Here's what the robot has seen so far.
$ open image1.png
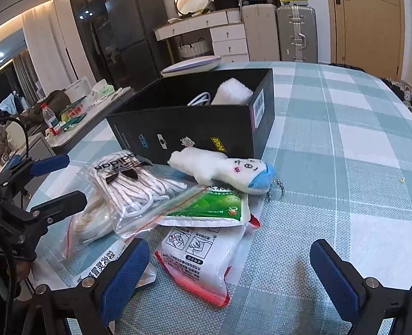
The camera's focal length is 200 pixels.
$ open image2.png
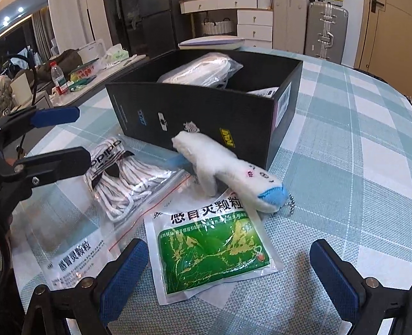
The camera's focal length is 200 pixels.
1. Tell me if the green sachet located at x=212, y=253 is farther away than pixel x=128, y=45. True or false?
False.
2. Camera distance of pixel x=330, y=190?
0.141m.
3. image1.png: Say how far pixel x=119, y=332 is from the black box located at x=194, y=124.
0.185m.
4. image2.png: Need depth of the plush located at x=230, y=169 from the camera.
0.125m.
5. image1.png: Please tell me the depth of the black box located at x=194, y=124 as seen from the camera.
0.171m.
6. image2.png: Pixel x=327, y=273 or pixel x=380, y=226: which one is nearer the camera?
Pixel x=327, y=273.
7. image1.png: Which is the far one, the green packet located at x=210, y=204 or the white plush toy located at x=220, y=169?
The white plush toy.
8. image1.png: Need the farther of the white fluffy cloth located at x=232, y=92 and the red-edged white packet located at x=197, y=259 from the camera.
The white fluffy cloth.
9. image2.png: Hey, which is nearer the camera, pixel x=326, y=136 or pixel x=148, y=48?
Pixel x=326, y=136.
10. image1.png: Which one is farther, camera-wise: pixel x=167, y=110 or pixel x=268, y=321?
Pixel x=167, y=110.
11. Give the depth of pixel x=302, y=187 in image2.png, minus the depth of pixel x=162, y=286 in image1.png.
0.023m.
